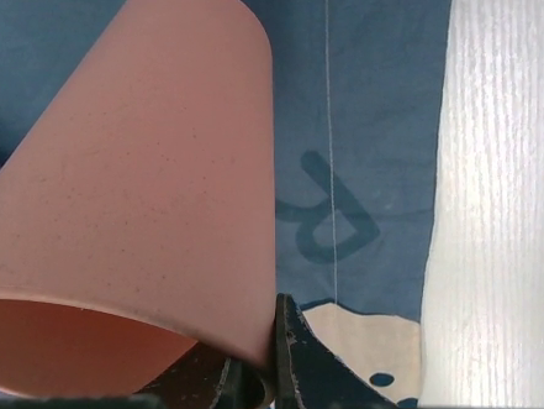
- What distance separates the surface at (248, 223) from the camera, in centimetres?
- Maybe 12.0 cm.
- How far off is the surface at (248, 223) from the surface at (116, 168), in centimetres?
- ~3.4 cm
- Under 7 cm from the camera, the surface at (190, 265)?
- no
